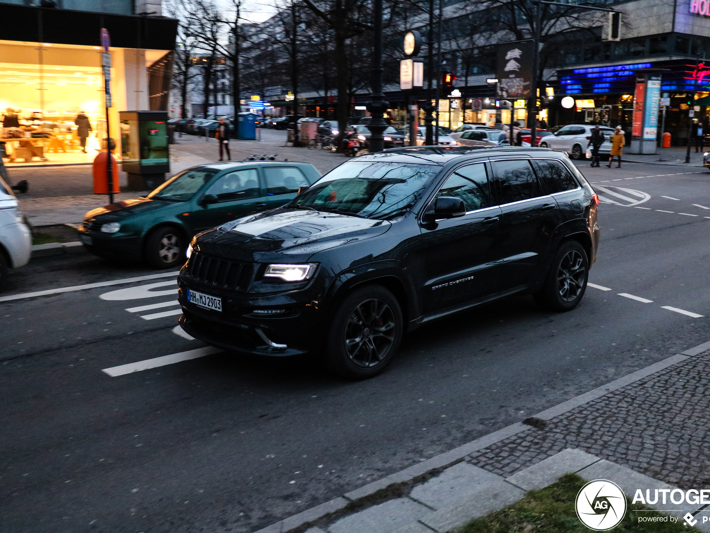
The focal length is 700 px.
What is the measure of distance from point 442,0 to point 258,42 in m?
15.2

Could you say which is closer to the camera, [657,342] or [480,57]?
[657,342]

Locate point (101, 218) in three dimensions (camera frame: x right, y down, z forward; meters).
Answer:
(-3.57, -0.67, 9.97)

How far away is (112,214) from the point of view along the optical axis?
1000cm

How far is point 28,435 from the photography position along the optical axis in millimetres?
4731

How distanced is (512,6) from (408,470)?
43.3 m

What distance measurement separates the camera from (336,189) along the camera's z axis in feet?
22.3

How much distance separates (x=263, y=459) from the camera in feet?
14.4

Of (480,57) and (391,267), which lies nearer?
(391,267)

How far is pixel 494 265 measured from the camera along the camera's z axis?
6.73m

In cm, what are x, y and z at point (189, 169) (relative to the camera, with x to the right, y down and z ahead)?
(-260, -152, 1110)

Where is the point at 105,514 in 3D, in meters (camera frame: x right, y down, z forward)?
(-1.33, 1.32, 3.77)

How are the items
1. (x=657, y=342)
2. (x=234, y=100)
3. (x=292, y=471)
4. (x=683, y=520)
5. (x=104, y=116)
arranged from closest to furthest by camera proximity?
1. (x=683, y=520)
2. (x=292, y=471)
3. (x=657, y=342)
4. (x=104, y=116)
5. (x=234, y=100)

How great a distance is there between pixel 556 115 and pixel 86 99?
39417mm

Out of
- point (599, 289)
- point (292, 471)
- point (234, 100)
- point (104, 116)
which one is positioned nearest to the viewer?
point (292, 471)

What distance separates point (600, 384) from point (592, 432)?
3.97 feet

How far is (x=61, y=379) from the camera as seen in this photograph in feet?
19.0

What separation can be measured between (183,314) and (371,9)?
34.8 m

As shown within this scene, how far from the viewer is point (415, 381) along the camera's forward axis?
575 centimetres

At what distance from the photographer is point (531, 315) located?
773cm

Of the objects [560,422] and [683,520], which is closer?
[683,520]

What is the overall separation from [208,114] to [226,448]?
7521 centimetres

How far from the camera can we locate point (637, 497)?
362 centimetres
